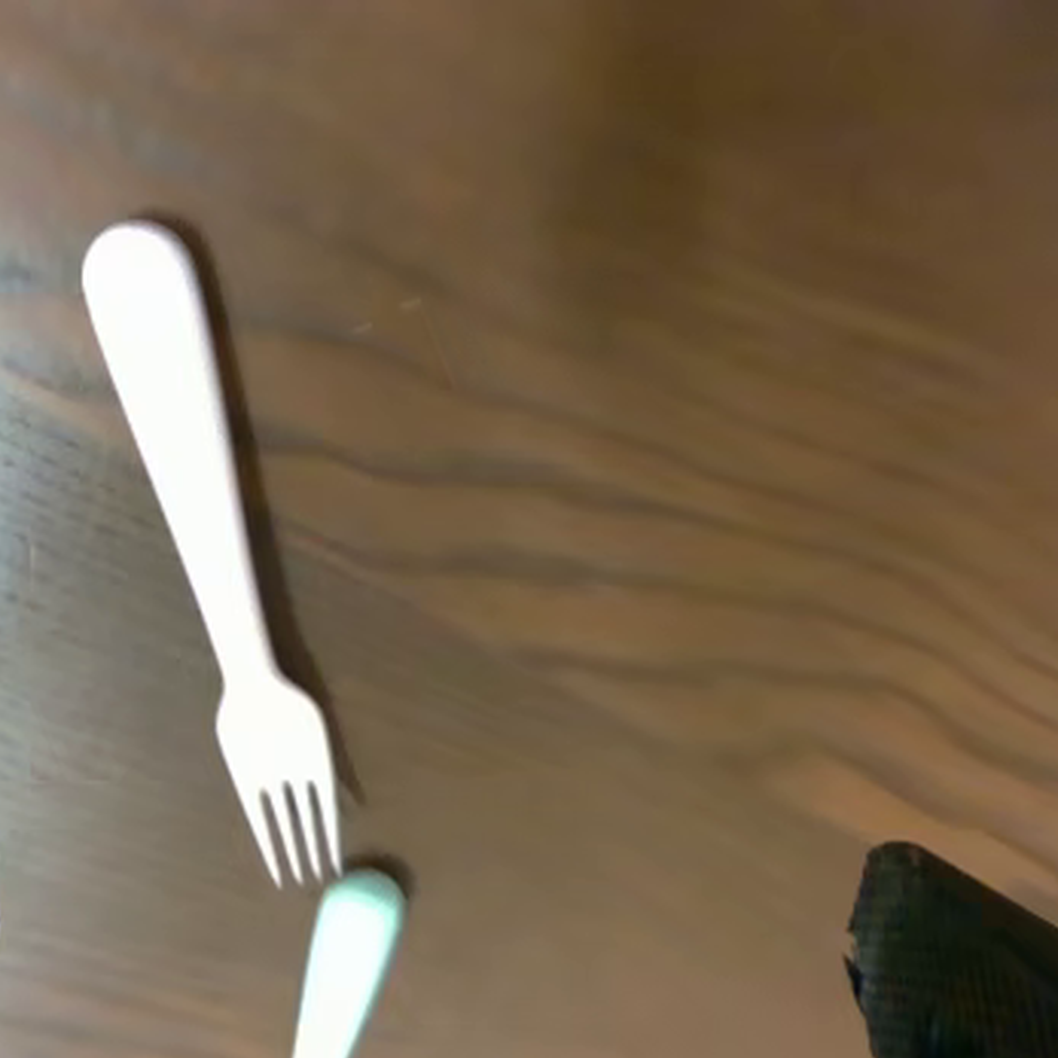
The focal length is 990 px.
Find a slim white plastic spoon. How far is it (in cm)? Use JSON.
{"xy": [364, 904], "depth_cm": 26.5}
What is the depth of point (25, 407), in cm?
21.3
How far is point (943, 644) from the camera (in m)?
0.26
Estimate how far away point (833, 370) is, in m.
0.23
